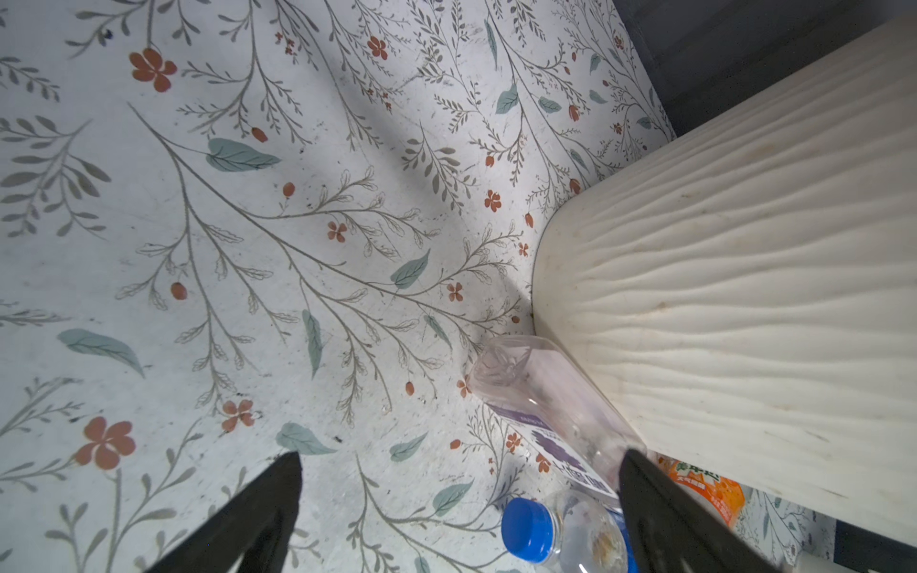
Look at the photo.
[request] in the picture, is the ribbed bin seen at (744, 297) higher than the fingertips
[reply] Yes.
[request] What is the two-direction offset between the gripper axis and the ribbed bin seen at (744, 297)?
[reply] 12.6 centimetres right and 2.1 centimetres up.
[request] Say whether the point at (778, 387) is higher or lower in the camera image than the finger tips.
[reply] Higher.
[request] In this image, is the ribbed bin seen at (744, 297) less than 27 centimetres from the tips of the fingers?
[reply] Yes.
